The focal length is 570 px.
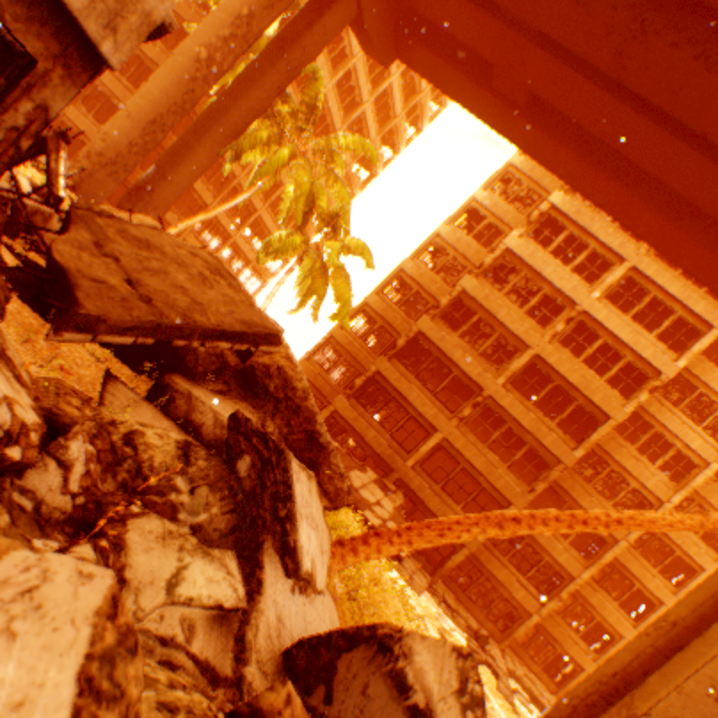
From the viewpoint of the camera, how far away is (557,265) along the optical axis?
102 ft

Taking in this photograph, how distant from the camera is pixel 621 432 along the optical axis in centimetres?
3972

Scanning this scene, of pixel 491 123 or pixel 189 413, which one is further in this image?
pixel 491 123

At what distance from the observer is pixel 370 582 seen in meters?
14.7

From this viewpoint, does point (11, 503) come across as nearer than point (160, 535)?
Yes

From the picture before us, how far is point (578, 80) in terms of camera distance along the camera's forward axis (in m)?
21.1

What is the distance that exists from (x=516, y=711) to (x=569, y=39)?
23.0 meters

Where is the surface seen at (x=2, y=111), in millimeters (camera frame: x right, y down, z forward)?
(-2614, -1794, 4044)

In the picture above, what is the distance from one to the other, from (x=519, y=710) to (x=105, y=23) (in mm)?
25145

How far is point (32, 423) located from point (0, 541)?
2.24 metres

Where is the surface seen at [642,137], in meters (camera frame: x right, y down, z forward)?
(8.80, -6.87, 20.75)

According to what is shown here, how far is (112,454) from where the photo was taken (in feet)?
14.5

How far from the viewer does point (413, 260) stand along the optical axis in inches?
1480

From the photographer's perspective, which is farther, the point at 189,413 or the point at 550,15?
the point at 550,15

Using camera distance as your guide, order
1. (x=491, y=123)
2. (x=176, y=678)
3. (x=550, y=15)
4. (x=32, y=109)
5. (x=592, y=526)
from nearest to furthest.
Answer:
(x=176, y=678), (x=32, y=109), (x=592, y=526), (x=550, y=15), (x=491, y=123)

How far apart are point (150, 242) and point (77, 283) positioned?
2.42 meters

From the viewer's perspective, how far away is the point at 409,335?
3089 centimetres

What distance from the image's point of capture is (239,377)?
9855 millimetres

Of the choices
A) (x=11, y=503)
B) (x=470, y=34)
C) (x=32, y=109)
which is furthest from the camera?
(x=470, y=34)

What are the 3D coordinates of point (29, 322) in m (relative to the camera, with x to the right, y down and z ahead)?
(-3.68, -0.40, 5.95)

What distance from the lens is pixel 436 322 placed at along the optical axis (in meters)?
31.1

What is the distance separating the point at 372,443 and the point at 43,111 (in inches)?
1033

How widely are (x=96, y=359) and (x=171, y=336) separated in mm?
1352
